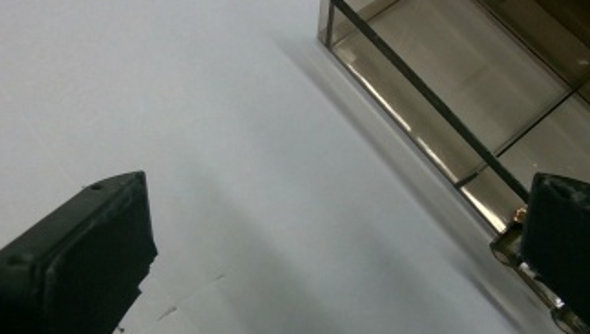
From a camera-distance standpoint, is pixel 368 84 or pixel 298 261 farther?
pixel 368 84

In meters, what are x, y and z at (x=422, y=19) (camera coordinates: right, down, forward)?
(0.054, -0.062, 0.164)

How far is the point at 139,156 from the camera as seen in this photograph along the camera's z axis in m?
0.14

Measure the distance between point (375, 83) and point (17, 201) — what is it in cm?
13.4

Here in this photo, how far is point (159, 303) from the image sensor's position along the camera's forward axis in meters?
0.13

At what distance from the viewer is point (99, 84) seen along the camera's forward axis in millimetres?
150

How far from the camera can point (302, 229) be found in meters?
0.14

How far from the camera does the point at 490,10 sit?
0.17 meters

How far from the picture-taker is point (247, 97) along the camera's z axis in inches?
5.91

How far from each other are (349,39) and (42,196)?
0.403 ft

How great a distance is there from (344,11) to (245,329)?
106mm

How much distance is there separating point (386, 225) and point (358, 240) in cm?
1.1

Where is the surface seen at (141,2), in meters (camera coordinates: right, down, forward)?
(-0.063, -0.067, 0.162)

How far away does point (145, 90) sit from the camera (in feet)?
0.49

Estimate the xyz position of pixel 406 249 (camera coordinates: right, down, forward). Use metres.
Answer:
(0.038, 0.028, 0.134)

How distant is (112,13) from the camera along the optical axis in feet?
0.53

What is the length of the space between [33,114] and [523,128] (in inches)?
7.19

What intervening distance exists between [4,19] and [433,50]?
0.17 metres

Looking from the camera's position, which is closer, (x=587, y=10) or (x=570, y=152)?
(x=570, y=152)

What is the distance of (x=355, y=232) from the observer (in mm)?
136
